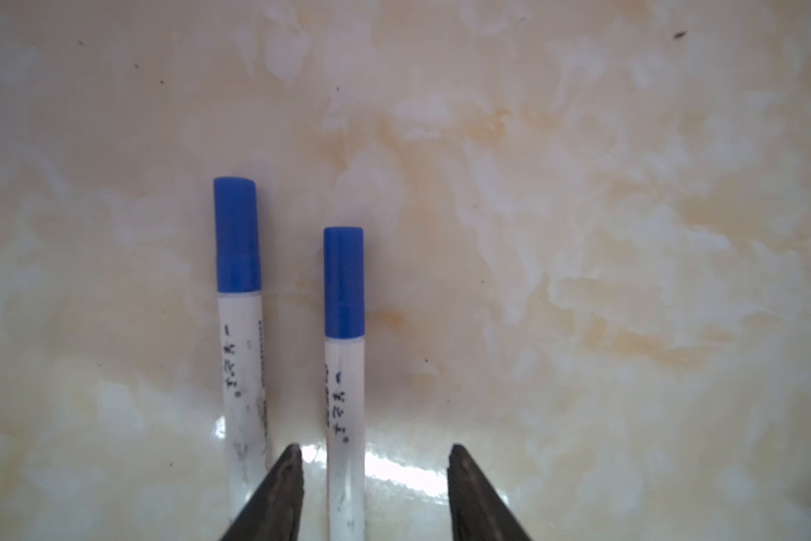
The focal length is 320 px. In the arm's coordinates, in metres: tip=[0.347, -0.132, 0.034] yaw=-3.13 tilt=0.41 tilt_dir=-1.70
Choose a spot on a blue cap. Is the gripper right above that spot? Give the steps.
Blue cap: at (345, 303)
Where the gripper would land: (367, 433)
Gap right in the picture ≈ -0.008 m
Gap up in the picture ≈ 0.043 m
Picture right, in the arm's axes = (cos(yaw), sin(yaw)) = (cos(-3.13), sin(-3.13)) = (-1.000, -0.012)
Picture up, in the arm's axes = (-sin(yaw), cos(yaw)) = (0.012, -1.000)
Move = gap right × picture right + gap up × picture up = -0.008 × (-1.000, -0.012) + 0.043 × (0.012, -1.000) = (0.009, -0.043) m
New position = tip + move = (0.347, -0.132) + (0.009, -0.043) = (0.356, -0.175) m
Length of the move = √(0.009² + (-0.043)²) = 0.044 m
Lined up (within 0.02 m)? 0.044 ≥ 0.02, so no
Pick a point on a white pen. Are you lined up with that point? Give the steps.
White pen: at (235, 191)
Where the gripper would land: (367, 433)
Gap right in the picture ≈ -0.041 m
Gap up in the picture ≈ 0.076 m
Picture right, in the arm's axes = (cos(yaw), sin(yaw)) = (cos(-3.13), sin(-3.13)) = (-1.000, -0.012)
Picture up, in the arm's axes = (-sin(yaw), cos(yaw)) = (0.012, -1.000)
Move = gap right × picture right + gap up × picture up = -0.041 × (-1.000, -0.012) + 0.076 × (0.012, -1.000) = (0.042, -0.076) m
New position = tip + move = (0.347, -0.132) + (0.042, -0.076) = (0.389, -0.208) m
Length of the move = √(0.042² + (-0.076)²) = 0.087 m
Lined up (within 0.02 m)? 0.087 ≥ 0.02, so no
